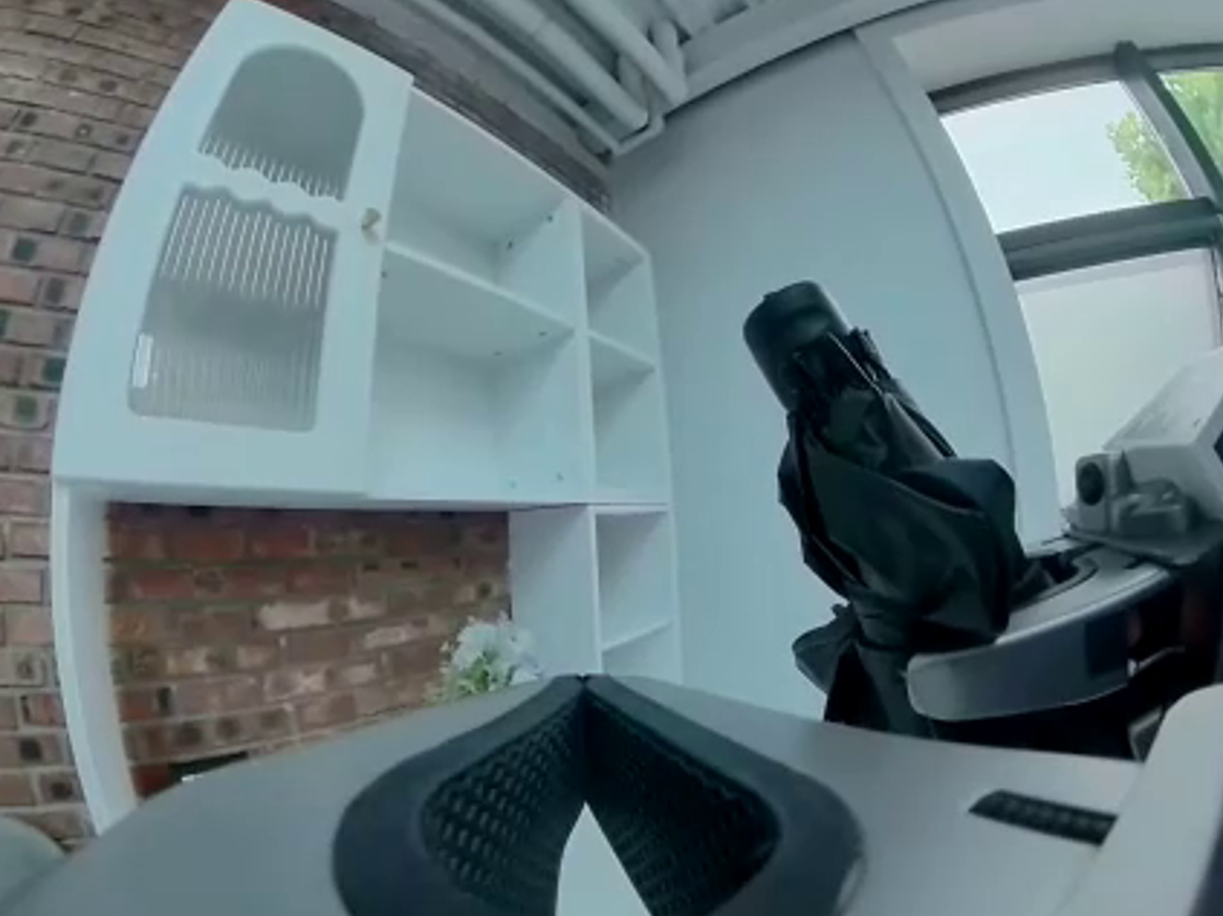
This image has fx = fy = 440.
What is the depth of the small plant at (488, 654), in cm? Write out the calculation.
Physical size ≈ 13.5 cm
Opposite edges: (442, 664), (530, 646)
Size in pixels = √((530 − 442)² + (664 − 646)²) = 90 px
Depth = focal length × physical size ÷ size in pixels = 440 × 13.5 ÷ 90 = 66.0 cm
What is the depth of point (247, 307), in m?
0.36
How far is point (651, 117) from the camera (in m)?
1.23
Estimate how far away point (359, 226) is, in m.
0.46
